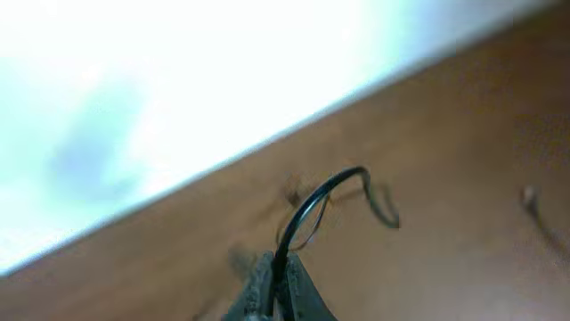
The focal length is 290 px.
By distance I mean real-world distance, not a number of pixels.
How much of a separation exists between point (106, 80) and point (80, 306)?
0.377 m

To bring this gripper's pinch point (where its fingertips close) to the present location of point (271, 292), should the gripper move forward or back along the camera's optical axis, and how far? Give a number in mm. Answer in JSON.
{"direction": "back", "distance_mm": 26}

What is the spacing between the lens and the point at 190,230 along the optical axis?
447mm

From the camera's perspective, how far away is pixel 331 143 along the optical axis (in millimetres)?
448

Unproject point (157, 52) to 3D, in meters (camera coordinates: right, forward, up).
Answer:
(-0.115, 0.265, 0.099)

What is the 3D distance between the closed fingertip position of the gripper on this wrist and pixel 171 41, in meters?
0.242

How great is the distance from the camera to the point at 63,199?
39.5 centimetres

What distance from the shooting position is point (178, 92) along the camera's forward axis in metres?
0.318

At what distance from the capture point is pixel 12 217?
38.2 cm

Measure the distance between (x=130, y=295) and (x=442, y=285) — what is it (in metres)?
0.437

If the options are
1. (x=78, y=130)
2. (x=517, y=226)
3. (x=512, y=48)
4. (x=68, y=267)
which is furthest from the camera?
(x=68, y=267)

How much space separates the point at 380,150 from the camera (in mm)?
429

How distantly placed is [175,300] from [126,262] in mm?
105

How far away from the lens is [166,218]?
461 millimetres

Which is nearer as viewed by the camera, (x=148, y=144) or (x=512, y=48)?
(x=148, y=144)

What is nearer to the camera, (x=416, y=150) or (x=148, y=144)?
(x=148, y=144)

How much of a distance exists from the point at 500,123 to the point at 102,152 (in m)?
0.533

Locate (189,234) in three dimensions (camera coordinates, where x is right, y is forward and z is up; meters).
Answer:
(-0.144, 0.445, -0.116)

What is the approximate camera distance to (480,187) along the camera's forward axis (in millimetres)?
385

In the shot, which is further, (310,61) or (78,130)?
(310,61)

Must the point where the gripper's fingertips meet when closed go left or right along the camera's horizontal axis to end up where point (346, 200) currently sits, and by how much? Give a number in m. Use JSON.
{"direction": "right", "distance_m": 0.091}

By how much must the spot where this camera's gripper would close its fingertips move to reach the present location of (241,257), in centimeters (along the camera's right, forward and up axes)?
(-5.9, 32.3, -10.6)

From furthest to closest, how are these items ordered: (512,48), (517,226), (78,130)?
(512,48), (517,226), (78,130)

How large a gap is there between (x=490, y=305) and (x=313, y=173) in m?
0.271

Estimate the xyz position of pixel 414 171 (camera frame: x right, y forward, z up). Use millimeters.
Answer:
(187, 409, -17)

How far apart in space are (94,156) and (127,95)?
109mm

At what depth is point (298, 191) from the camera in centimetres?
43.3
